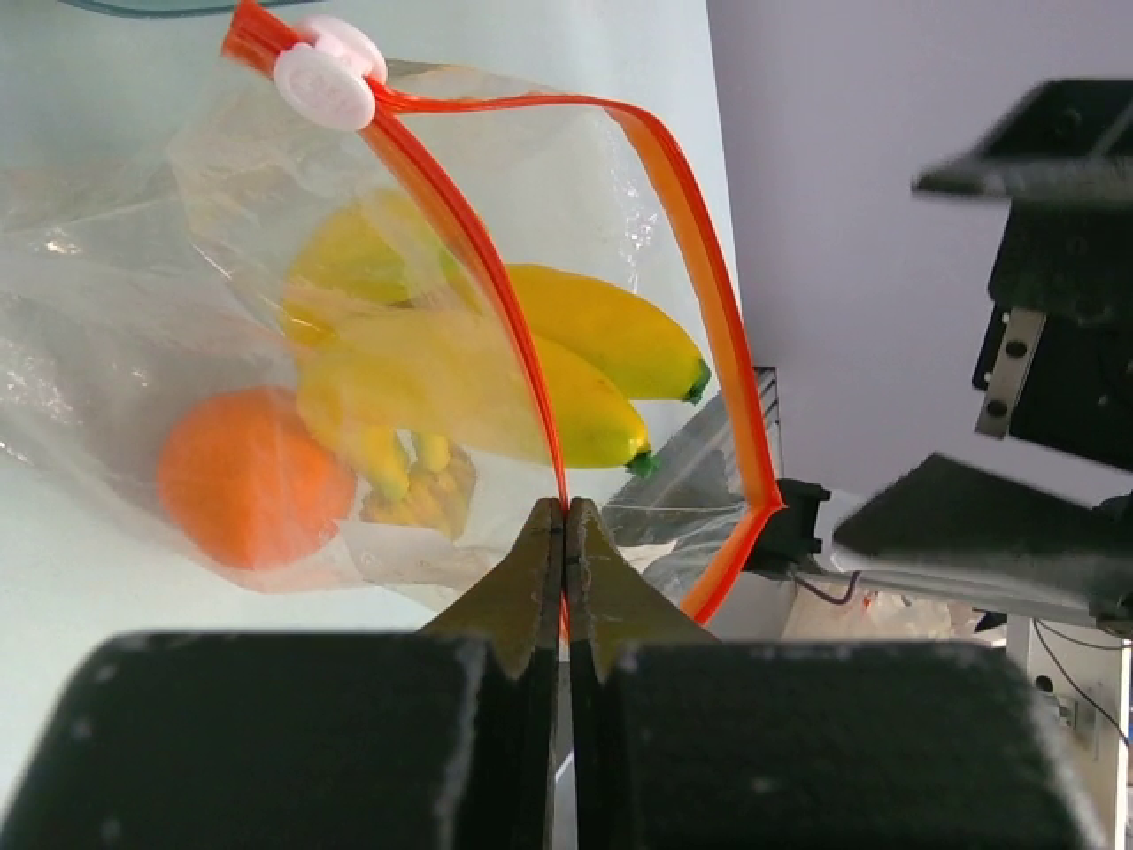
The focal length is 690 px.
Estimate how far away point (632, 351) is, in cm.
22.8
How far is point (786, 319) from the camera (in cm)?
88.7
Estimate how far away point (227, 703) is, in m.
0.033
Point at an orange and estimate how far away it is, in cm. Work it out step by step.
Position in the image: (250, 480)
Opposite edges: (188, 535), (311, 434)
Size in the image = sqrt((311 - 188)**2 + (535 - 434)**2) = 159 px
Real size ~ 6.8 cm
Depth = focal length * real size / size in the image = 690 * 6.8 / 159 = 29.5 cm
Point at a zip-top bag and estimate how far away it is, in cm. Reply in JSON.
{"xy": [215, 232], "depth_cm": 28.9}
